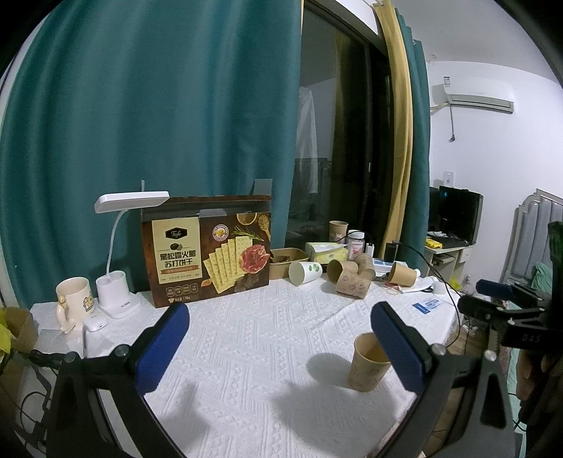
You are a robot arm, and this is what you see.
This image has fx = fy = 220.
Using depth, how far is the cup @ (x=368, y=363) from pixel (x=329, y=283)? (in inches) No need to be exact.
16 inches.
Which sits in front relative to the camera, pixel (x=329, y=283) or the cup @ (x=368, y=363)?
The cup @ (x=368, y=363).
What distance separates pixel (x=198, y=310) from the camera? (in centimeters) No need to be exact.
47 centimeters.
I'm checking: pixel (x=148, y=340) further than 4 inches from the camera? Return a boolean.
False
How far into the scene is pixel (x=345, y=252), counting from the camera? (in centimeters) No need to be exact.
70 centimeters.
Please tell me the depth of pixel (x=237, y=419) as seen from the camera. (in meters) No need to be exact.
0.22 meters.
